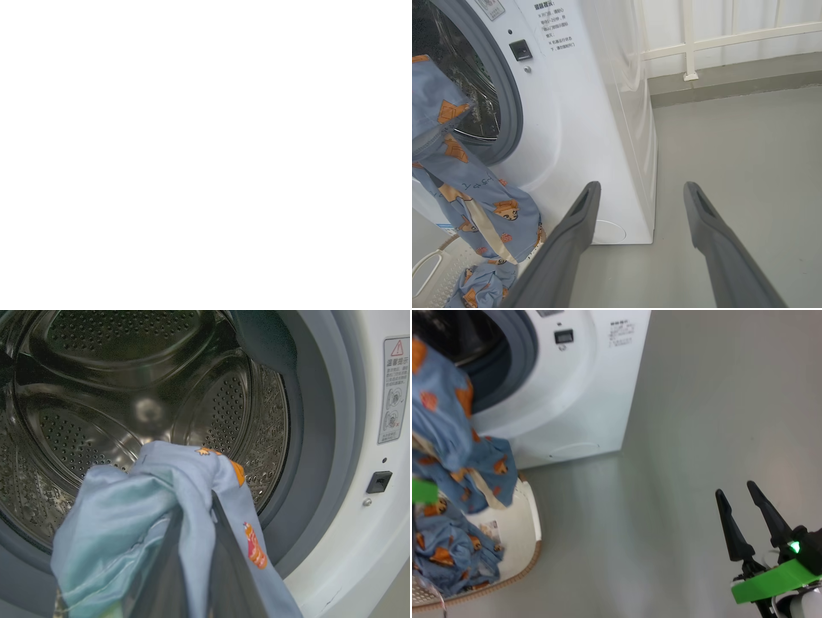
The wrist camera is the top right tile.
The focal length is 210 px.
Question: Compute the depth of the point at 783,92 in camera coordinates.
A. 47.6 inches
B. 31.2 inches
Answer: B

Question: From where this photo was taken, how far away is the point at 435,150?
A. 25.9 inches
B. 55.4 inches
C. 118.4 inches
D. 12.1 inches
Answer: D

Question: How far away from the viewer does the white railing at 746,34 sit?
A. 32.0 inches
B. 21.5 inches
Answer: A

Question: how far apart the point at 783,92 and the point at 557,60
A. 9.7 inches
B. 37.2 inches
C. 19.0 inches
D. 4.9 inches
Answer: B

Question: What depth would a depth sensor at the camera report for the point at 600,293?
A. 10.5 inches
B. 17.8 inches
C. 30.2 inches
Answer: B

Question: Tell me how far into the scene the point at 557,60 sits, measured from the camera.
A. 4.6 inches
B. 9.6 inches
Answer: B

Question: What's the distance between the white railing at 746,34 and the point at 635,226?
A. 69.9 inches
B. 35.6 inches
Answer: B

